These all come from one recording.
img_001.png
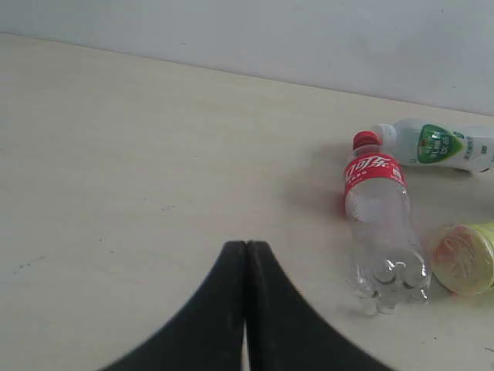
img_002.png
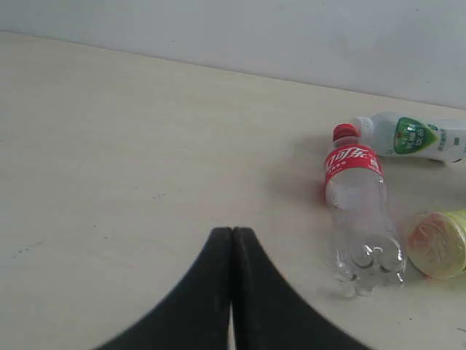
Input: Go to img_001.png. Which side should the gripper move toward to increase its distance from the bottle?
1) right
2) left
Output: 2
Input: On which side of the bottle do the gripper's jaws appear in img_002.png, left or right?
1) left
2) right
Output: 1
